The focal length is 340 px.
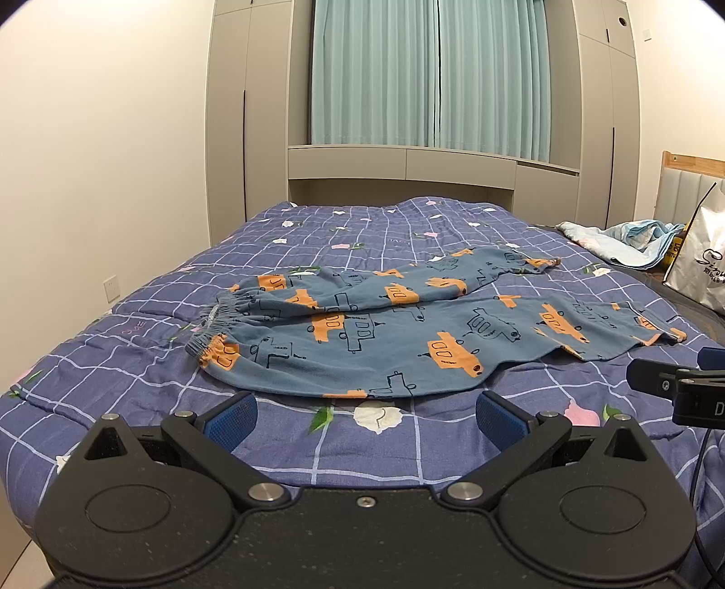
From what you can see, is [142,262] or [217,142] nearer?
[142,262]

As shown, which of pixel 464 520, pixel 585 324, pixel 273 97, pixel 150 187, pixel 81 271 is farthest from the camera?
pixel 273 97

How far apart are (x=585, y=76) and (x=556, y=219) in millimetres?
1050

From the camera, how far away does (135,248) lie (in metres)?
1.267

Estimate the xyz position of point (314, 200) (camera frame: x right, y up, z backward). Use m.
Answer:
(-0.348, 0.717, -2.044)

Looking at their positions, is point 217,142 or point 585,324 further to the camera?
point 217,142

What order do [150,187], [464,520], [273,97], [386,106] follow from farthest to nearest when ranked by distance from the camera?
[386,106] → [273,97] → [150,187] → [464,520]

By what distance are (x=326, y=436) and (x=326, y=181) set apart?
1988mm

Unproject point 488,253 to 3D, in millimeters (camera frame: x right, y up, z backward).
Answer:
(240, 121, -649)

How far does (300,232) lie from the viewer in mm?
919

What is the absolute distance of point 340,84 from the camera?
78.19 inches

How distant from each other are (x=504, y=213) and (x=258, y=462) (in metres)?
1.244

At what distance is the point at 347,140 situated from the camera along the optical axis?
2.159m

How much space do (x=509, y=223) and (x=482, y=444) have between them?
100.0 cm

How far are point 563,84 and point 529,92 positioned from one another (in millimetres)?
290

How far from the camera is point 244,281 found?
49.7 centimetres

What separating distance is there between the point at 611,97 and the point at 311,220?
2.187 m

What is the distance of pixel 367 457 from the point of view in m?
0.217

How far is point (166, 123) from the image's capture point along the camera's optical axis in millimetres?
1313

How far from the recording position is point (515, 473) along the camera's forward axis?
65mm

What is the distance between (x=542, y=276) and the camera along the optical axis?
0.580m

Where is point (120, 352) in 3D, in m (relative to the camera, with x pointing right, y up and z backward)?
(-0.293, -0.046, -0.317)
